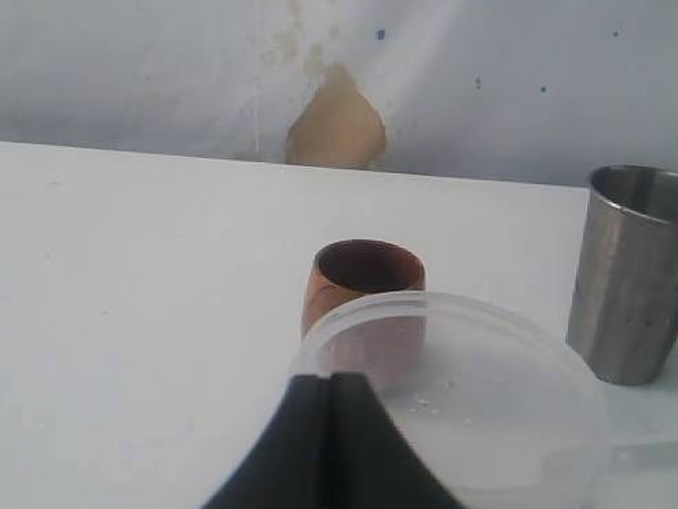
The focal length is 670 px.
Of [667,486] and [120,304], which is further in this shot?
[120,304]

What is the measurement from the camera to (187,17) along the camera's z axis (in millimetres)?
732

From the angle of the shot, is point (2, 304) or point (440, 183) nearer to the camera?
point (2, 304)

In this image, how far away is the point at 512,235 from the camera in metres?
0.636

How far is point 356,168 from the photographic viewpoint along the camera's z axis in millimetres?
796

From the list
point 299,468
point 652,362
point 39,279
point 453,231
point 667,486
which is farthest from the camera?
point 453,231

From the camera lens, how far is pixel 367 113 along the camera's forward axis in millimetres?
766

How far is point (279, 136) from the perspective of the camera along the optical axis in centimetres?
78.9

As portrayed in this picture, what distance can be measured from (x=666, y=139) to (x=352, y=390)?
0.775 m

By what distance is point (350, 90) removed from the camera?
756 millimetres

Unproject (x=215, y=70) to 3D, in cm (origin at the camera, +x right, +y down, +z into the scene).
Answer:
(-14.0, -20.8, 75.7)

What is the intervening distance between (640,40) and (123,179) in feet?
1.842

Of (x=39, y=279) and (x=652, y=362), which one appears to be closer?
(x=652, y=362)

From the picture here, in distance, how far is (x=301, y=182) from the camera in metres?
0.720

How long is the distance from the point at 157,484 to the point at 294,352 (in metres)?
0.135

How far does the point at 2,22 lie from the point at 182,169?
263 millimetres

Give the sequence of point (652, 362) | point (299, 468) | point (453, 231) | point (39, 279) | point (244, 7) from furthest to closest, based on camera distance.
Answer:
1. point (244, 7)
2. point (453, 231)
3. point (39, 279)
4. point (652, 362)
5. point (299, 468)

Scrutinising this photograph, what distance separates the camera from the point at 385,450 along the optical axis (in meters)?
0.090

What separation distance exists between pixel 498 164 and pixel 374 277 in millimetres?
411

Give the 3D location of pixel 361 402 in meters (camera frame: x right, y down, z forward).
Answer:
(0.003, 0.022, 0.103)

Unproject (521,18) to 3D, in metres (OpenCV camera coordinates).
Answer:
(0.192, -0.249, 0.716)

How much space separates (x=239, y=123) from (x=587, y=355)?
480 millimetres

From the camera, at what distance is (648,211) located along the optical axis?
0.461 metres
